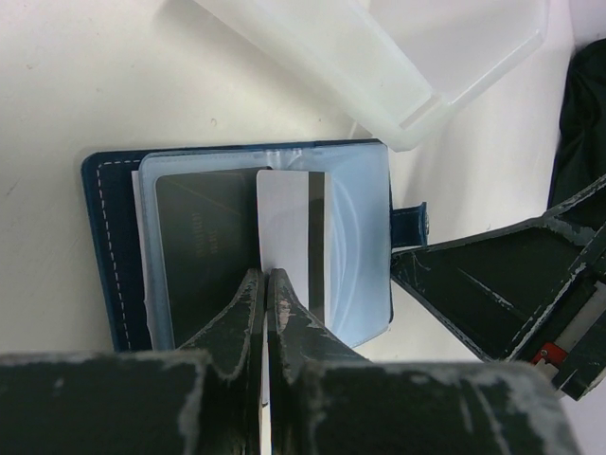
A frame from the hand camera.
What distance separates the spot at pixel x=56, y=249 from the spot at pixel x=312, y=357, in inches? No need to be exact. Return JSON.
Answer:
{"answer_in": 3}
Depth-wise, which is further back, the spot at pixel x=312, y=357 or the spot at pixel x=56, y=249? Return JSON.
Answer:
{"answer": "spot at pixel x=56, y=249"}
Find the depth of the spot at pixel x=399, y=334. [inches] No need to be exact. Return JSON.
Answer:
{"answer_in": 10}
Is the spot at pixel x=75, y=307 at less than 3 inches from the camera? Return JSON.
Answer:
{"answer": false}
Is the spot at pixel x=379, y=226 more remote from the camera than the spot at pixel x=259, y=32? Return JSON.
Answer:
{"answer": true}
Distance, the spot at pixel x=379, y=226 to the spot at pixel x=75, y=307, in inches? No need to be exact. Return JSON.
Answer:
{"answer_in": 6}
